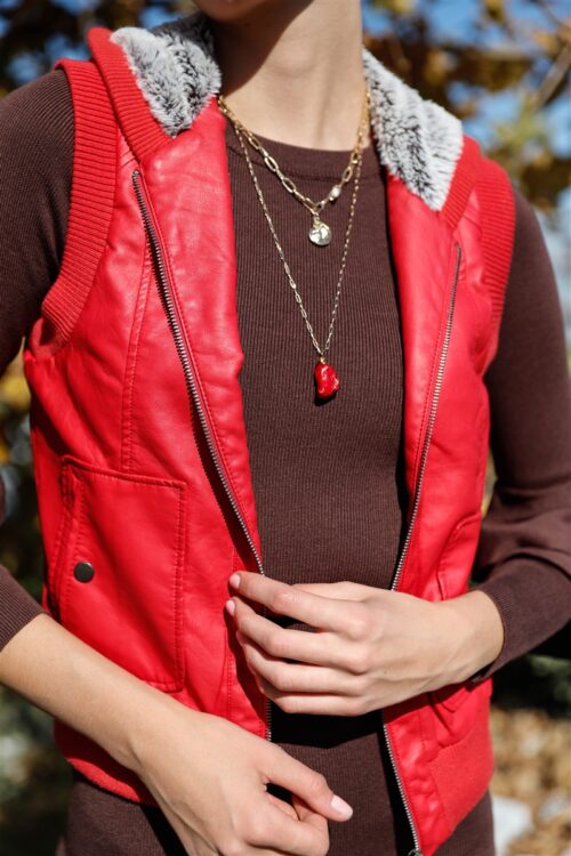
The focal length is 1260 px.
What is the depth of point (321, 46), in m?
0.99
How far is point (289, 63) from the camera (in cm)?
98.4
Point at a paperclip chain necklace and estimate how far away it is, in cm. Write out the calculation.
Location: (322, 365)
Edges: (324, 397), (368, 89)
Apparent size = √((368 − 324)² + (397 − 89)²) = 311 px
Actual size ≈ 22.6 cm
Distance = focal length × actual size ÷ apparent size = 1260 × 22.6 ÷ 311 = 91.6 cm
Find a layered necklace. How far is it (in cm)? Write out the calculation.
Location: (315, 231)
Edges: (222, 96), (331, 395)
Apparent size = √((331 − 222)² + (395 − 96)²) = 318 px
Actual size ≈ 24.4 cm
Distance = focal length × actual size ÷ apparent size = 1260 × 24.4 ÷ 318 = 96.7 cm
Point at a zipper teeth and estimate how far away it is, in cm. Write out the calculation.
Location: (192, 380)
Edges: (137, 170), (270, 736)
Apparent size = √((270 − 137)² + (736 − 170)²) = 581 px
Actual size ≈ 40.0 cm
Distance = focal length × actual size ÷ apparent size = 1260 × 40.0 ÷ 581 = 86.7 cm
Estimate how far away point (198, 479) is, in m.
0.88
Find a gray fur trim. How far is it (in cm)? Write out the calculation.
Location: (392, 102)
Edges: (111, 37), (460, 153)
Apparent size = √((460 − 111)² + (153 − 37)²) = 368 px
Actual size ≈ 29.3 cm
Distance = focal length × actual size ÷ apparent size = 1260 × 29.3 ÷ 368 = 100.3 cm
